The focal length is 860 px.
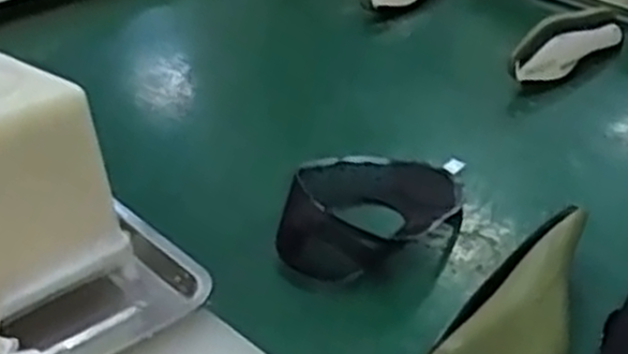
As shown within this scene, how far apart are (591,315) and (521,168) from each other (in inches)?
10.47

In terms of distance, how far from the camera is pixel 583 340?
734 mm

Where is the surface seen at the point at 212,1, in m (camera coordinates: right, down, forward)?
(-0.184, -0.321, 1.619)

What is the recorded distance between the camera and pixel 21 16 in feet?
4.88

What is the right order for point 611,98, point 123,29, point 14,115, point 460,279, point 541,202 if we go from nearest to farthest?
point 14,115 → point 460,279 → point 541,202 → point 611,98 → point 123,29

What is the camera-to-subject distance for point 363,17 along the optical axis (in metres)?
1.36

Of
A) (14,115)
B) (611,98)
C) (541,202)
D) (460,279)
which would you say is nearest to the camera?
(14,115)

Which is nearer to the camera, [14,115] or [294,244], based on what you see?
[14,115]

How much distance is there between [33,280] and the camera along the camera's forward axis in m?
0.73

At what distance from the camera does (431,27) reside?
4.406 feet

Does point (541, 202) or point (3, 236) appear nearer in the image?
point (3, 236)

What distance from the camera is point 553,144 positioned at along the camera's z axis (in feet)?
3.37

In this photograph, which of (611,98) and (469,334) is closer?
(469,334)

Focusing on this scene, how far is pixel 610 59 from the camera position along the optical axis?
1.20m

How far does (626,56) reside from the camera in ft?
3.92

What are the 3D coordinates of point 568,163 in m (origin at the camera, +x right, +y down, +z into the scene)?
(0.298, -0.016, 0.990)

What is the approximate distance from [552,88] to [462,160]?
228mm

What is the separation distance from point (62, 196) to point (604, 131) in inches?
25.61

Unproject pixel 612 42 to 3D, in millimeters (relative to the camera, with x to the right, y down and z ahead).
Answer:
(423, -191, 1199)

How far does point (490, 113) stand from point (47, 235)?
0.60m

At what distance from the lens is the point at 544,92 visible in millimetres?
1136

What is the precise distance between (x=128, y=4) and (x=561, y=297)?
43.16 inches

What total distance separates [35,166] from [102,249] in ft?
0.31
